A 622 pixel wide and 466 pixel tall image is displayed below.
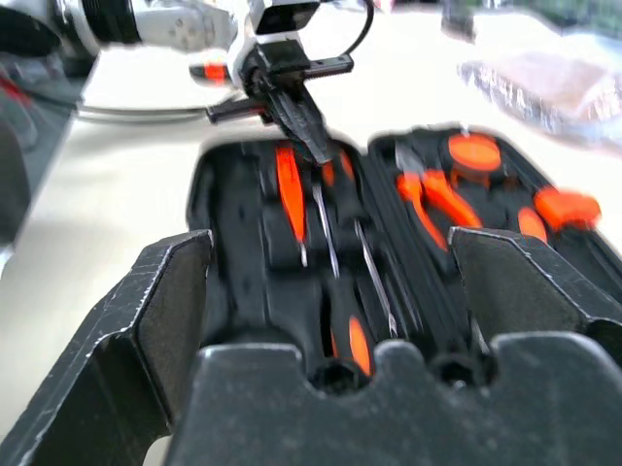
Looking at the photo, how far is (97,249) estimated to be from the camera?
0.285 m

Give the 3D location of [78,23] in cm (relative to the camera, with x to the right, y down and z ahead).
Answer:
(-19.2, -17.4, 31.3)

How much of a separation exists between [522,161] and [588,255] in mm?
105

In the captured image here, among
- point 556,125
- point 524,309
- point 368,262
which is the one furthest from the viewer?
point 556,125

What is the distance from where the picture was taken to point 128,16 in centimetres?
31.9

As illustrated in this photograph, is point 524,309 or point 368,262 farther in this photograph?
point 368,262

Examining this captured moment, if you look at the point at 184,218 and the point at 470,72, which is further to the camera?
the point at 470,72

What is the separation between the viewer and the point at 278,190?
0.990ft

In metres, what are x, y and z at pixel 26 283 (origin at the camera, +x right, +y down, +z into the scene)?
(-0.195, 0.036, 0.259)

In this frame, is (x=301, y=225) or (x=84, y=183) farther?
(x=84, y=183)

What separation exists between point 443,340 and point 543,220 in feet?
0.439

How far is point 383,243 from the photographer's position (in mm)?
262

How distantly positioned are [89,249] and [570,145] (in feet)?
1.631

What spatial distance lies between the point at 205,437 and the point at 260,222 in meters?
0.254

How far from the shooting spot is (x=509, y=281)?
0.075m

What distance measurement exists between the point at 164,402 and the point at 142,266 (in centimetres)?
2.4

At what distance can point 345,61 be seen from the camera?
0.330 metres

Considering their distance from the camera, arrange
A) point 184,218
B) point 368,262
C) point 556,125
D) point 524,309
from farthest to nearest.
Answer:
point 556,125, point 184,218, point 368,262, point 524,309

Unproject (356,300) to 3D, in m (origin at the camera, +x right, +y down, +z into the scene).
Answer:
(0.030, 0.042, 0.236)

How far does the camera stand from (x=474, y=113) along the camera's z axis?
0.472 metres

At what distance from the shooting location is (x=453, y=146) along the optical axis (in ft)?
1.101

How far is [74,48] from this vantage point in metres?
0.334

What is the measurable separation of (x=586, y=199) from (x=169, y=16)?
0.366m
